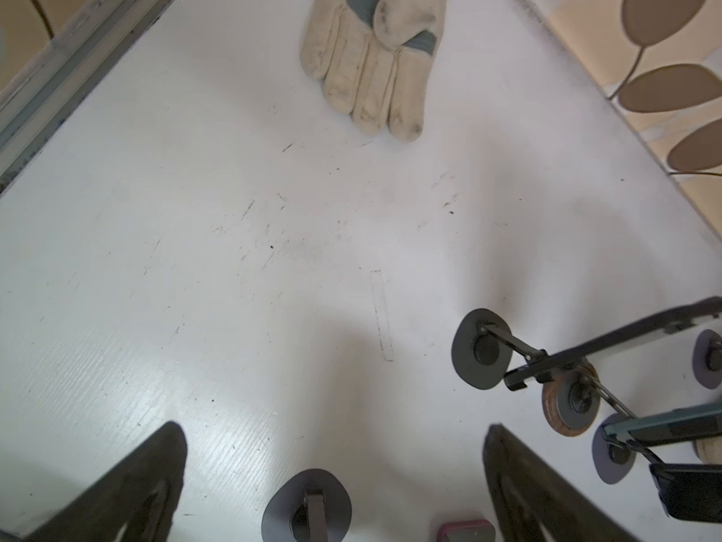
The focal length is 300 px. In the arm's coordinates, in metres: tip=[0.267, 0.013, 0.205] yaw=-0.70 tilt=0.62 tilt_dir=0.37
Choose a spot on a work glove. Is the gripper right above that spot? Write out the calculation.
Work glove: pixel (370, 44)
Spot straight below the gripper: (265, 342)
Gap right in the picture ≈ 0.095 m
Gap up in the picture ≈ 0.272 m
Picture right, in the arm's axes = (cos(yaw), sin(yaw)) = (cos(-0.70), sin(-0.70)) = (0.765, -0.644)
Picture up, in the arm's axes = (-sin(yaw), cos(yaw)) = (0.644, 0.765)
Move = gap right × picture right + gap up × picture up = 0.095 × (0.765, -0.644) + 0.272 × (0.644, 0.765) = (0.248, 0.147) m
New position = tip + move = (0.267, 0.013) + (0.248, 0.147) = (0.515, 0.160) m
Length of the move = √(0.248² + 0.147²) = 0.288 m
Lined up (within 0.02 m)? 0.288 ≥ 0.02, so no
